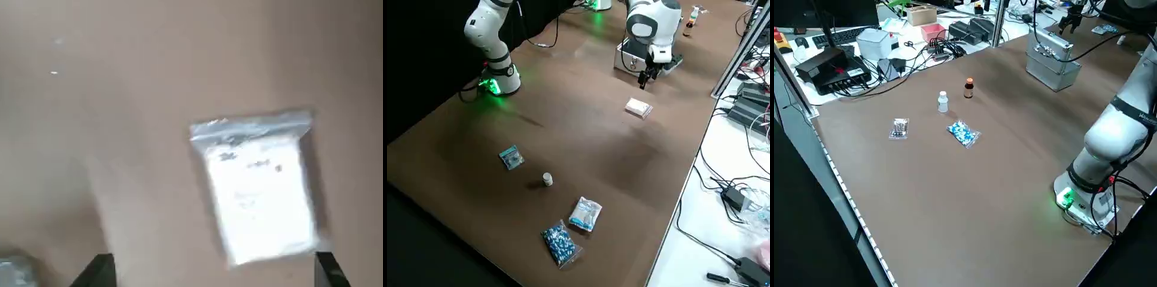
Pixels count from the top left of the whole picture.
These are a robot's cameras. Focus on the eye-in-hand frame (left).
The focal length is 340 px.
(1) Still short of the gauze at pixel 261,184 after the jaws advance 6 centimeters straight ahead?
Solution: yes
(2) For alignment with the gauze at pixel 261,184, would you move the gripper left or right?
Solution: right
